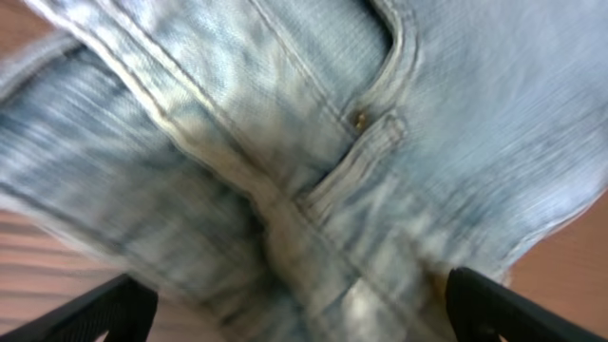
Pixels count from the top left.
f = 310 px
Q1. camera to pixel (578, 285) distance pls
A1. The z-distance from the camera to pixel (578, 285) is 19.8 cm.

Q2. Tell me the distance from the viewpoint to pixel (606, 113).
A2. Measured from the camera, pixel (606, 113) is 20.0 cm away.

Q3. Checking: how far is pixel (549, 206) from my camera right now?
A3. Pixel (549, 206) has a depth from the camera of 19.1 cm.

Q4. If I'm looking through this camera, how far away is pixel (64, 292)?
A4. The estimated depth of pixel (64, 292) from the camera is 12.9 cm.

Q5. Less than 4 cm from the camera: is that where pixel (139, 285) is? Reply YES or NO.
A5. NO.

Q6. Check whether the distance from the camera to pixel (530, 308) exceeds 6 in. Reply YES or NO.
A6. NO.

